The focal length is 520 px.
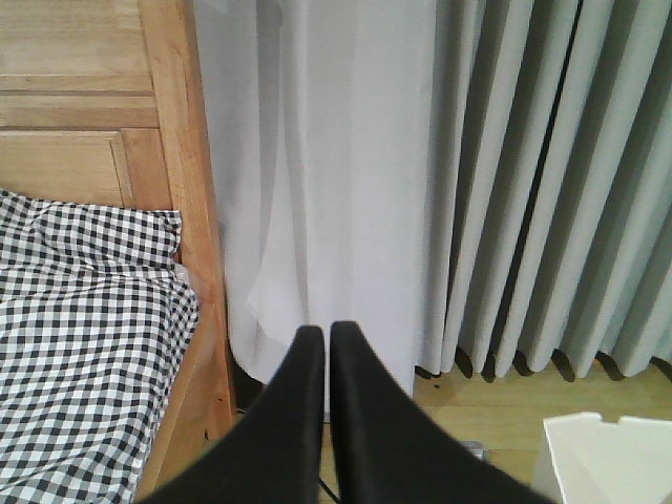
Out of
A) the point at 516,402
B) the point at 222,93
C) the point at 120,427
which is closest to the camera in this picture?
the point at 120,427

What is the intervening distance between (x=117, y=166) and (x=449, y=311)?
0.808 metres

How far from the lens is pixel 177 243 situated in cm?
92.3

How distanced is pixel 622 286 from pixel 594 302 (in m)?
0.073

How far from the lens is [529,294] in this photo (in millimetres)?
1225

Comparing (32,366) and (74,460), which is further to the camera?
(32,366)

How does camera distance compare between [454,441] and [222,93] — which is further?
[222,93]

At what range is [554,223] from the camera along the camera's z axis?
1.189 metres

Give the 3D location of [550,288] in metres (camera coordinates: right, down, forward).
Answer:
(0.534, 0.136, 1.245)

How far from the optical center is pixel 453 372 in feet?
4.607

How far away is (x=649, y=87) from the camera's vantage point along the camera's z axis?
1.046m

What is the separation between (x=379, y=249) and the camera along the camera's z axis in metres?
1.035

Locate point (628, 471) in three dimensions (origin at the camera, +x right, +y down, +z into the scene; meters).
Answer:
(0.408, 0.325, 0.707)

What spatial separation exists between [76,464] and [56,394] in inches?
4.71

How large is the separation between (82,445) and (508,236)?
913mm

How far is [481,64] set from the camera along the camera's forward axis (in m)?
1.000

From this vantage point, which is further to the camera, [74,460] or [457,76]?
[457,76]

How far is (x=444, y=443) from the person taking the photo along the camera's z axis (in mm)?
73

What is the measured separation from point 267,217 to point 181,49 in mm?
362

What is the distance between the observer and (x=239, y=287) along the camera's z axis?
1059 millimetres

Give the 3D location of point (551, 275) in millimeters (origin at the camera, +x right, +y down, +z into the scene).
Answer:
(534, 106, 1240)

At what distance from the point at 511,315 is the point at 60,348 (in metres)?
0.973

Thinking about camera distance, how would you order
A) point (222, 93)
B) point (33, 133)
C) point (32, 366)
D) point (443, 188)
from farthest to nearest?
1. point (443, 188)
2. point (222, 93)
3. point (33, 133)
4. point (32, 366)
